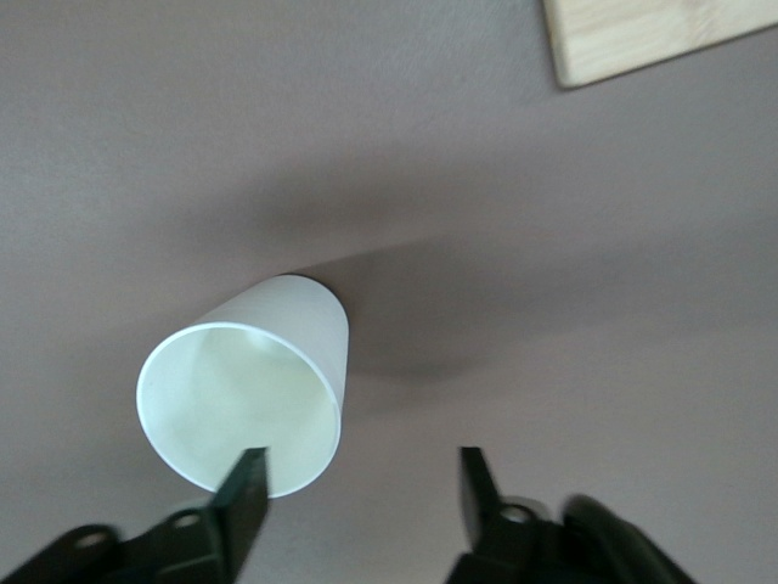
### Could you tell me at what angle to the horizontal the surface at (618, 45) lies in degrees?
1

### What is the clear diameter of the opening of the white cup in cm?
7.3

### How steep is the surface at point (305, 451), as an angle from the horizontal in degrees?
77

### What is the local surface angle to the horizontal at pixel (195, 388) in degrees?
79

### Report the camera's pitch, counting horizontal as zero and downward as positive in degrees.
69

